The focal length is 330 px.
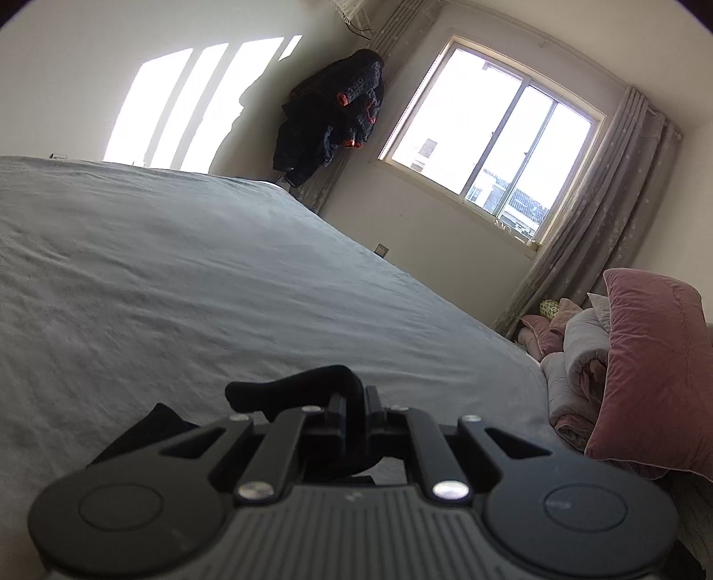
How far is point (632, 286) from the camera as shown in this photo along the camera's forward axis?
0.711m

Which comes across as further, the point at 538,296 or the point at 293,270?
the point at 538,296

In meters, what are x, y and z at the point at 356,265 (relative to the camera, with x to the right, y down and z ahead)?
(0.010, -0.163, 1.099)

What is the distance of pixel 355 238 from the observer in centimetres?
249.3

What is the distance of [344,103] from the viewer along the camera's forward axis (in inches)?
74.60

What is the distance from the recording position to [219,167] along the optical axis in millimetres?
1911

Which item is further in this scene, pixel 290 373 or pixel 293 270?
pixel 293 270

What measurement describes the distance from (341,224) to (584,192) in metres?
1.820

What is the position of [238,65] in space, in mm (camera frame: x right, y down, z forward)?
(-674, -1450, 1455)

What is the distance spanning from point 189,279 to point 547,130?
2.627 metres

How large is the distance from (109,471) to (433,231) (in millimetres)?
2410

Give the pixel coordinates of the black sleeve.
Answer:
[290, 393]

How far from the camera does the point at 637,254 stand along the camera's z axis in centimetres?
170.2

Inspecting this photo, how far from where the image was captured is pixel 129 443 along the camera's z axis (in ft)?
0.701

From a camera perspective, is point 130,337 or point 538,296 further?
point 538,296

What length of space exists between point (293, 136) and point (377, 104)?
2.197 feet

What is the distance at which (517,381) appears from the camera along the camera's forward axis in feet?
2.943

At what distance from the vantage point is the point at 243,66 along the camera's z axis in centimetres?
149.5
